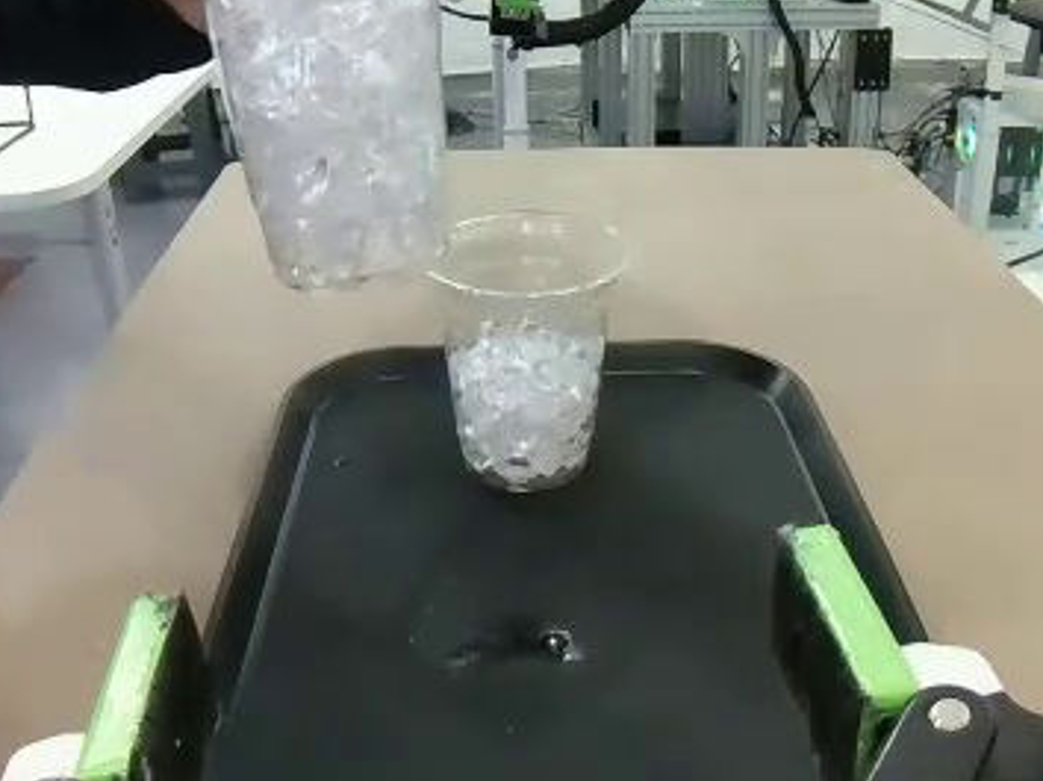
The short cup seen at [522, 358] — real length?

The maximum extent of the short cup seen at [522, 358] is roughly 0.126 metres.

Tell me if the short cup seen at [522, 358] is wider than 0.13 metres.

Nope

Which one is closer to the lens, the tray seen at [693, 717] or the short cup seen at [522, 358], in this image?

The tray seen at [693, 717] and the short cup seen at [522, 358] differ in depth, and the closer of them is the tray.

